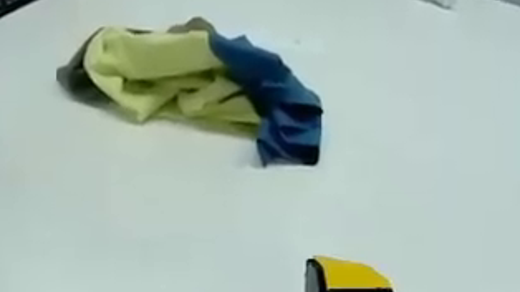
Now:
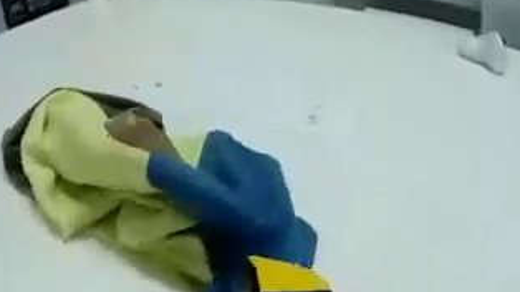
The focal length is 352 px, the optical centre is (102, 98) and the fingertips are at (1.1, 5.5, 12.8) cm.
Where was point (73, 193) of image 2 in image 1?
[138, 92]
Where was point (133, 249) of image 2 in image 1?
[197, 116]
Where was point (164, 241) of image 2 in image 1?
[219, 105]
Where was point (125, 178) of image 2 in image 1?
[189, 60]
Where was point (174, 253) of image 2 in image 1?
[227, 114]
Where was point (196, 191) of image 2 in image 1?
[242, 53]
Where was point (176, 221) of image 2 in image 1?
[226, 88]
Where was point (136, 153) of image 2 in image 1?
[198, 34]
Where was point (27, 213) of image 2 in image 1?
[100, 114]
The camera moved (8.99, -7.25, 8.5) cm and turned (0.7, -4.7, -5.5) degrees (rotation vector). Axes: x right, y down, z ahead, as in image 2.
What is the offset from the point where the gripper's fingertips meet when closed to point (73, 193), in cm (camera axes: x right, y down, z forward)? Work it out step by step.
In image 1: (138, 92)
Lens distortion: small
With the camera's turn undone = (138, 92) rotated by (-0.7, 4.7, 5.5) degrees = (168, 101)
Parallax in x = 168 - 73 = 95 px
Pixels from centre = 168 - 102 = 66 px
Depth = (focal length * move right - pixels from centre * move ahead) / parallax = (352 * 8.99 - 66 * 8.5) / 95 = (3164.48 - 561) / 95 = 2603.48 / 95 = 27.4 cm
Right of the camera ~ -2.3 cm
Down from the camera ~ 7.6 cm
From the fingertips = (right, down, depth) - fingertips = (-2.3, 7.6, 27.4) - (1.1, 5.5, 12.8) = (-3.4, 2.1, 14.6) cm
Would the fingertips close on that exact spot? no
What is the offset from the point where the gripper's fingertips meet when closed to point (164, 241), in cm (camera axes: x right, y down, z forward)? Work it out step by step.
In image 1: (219, 105)
Lens distortion: too large to triangulate
Estimated depth ~ 21.3 cm
Right of the camera ~ 4.1 cm
Down from the camera ~ 9.3 cm
From the fingertips = (right, down, depth) - fingertips = (4.1, 9.3, 21.3) - (1.1, 5.5, 12.8) = (3.0, 3.8, 8.5) cm
Would the fingertips close on that exact spot? no
